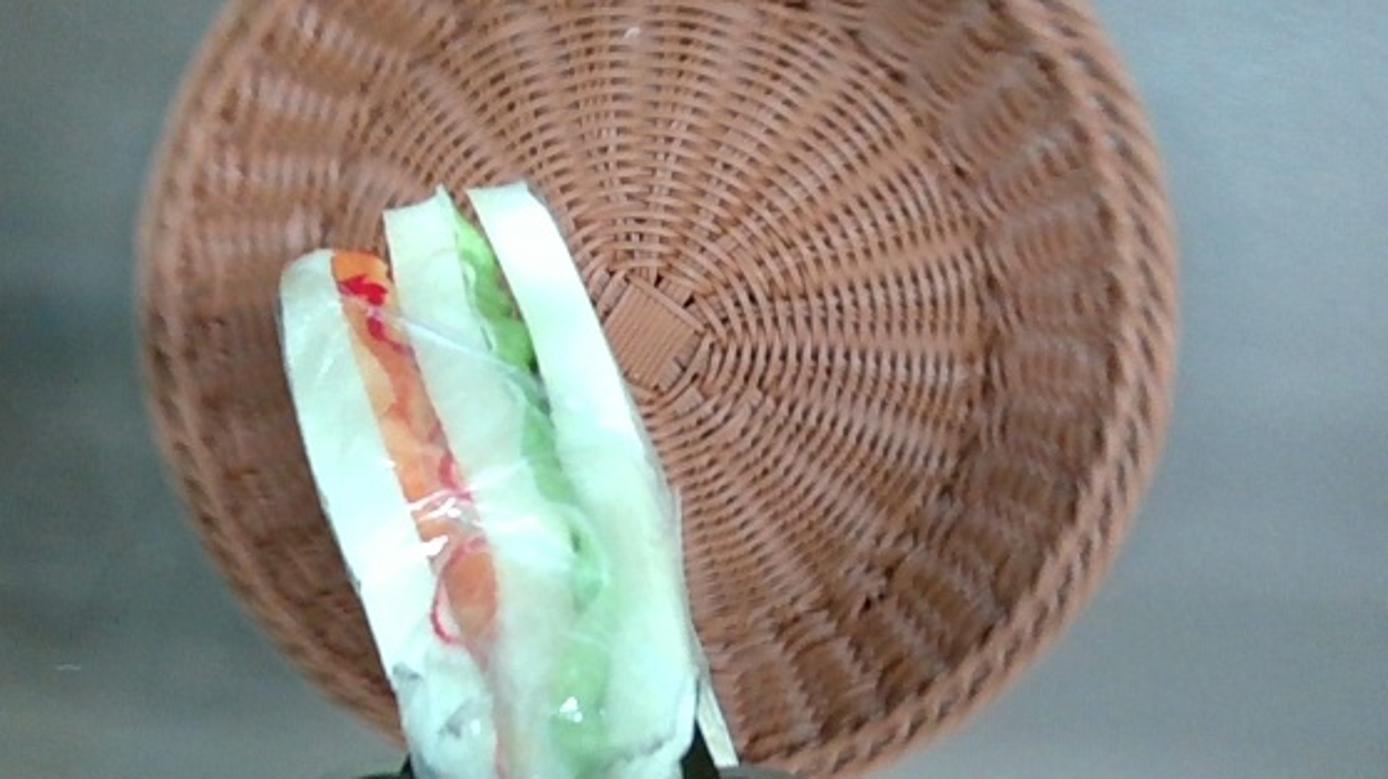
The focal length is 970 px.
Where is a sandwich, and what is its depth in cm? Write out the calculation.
Location: (503, 573)
Edge pixels: (371, 629), (679, 557)
Apparent size = √((679 - 371)² + (629 - 557)²) = 316 px
Actual size ≈ 4.5 cm
Distance = focal length × actual size / apparent size = 970 × 4.5 / 316 = 13.8 cm
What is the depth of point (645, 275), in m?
0.31
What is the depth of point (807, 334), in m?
0.30
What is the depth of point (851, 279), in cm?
29.5
